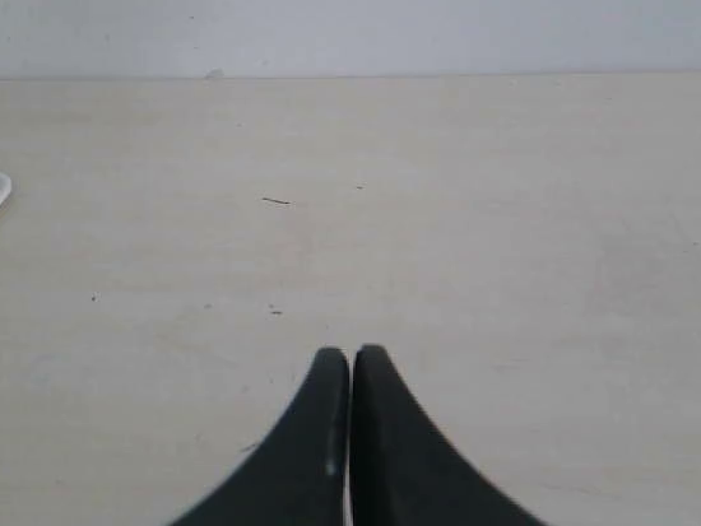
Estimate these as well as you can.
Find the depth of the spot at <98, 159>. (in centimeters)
It's about 55 cm away.

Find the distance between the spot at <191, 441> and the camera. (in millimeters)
It's about 321 mm away.

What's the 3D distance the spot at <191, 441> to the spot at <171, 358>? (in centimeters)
About 6 cm.

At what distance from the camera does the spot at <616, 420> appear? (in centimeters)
Around 32 cm.

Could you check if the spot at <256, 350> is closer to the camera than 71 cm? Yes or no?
yes

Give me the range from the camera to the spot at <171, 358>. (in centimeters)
Roughly 36 cm.

